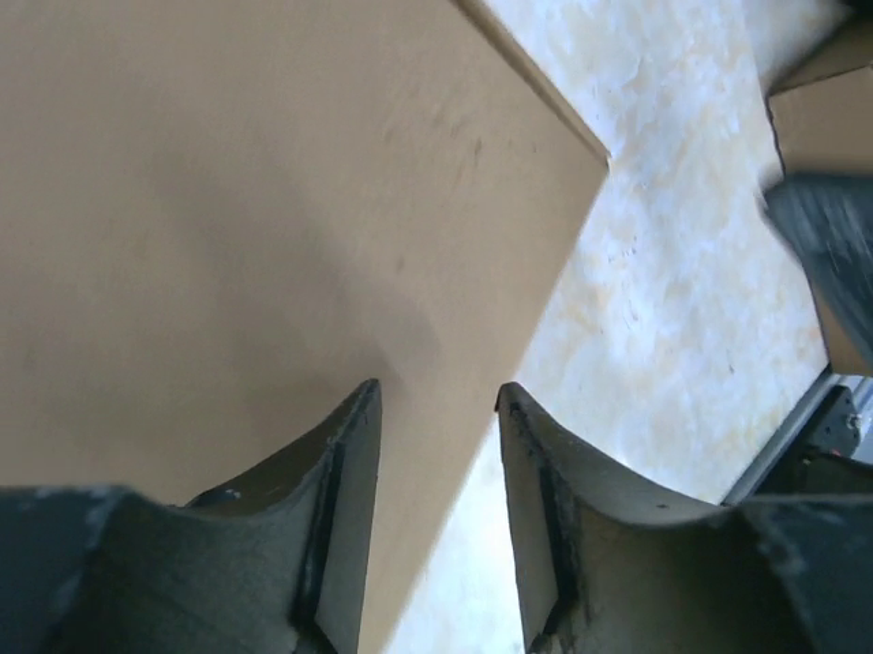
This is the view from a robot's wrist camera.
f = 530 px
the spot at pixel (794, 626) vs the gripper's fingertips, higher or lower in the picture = lower
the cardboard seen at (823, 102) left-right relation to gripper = right
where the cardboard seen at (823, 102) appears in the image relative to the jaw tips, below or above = above
